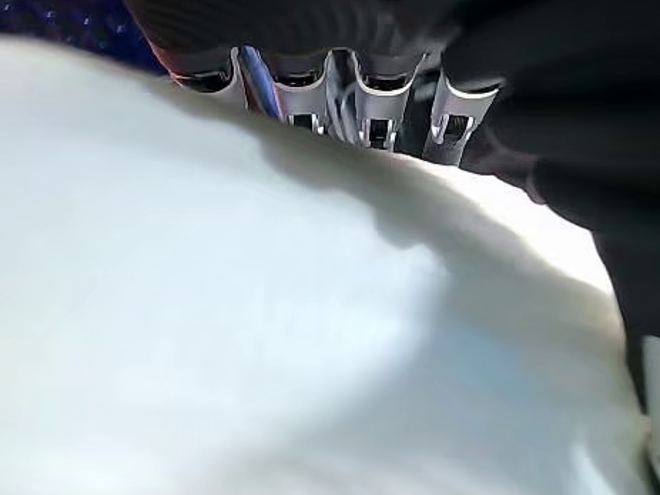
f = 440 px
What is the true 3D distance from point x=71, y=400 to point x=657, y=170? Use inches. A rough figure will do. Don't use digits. Four inches.
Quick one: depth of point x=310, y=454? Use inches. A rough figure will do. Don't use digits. Three inches.
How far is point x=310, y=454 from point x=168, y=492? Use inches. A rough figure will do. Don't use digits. One inch.
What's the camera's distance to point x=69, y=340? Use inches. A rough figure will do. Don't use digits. Three inches.
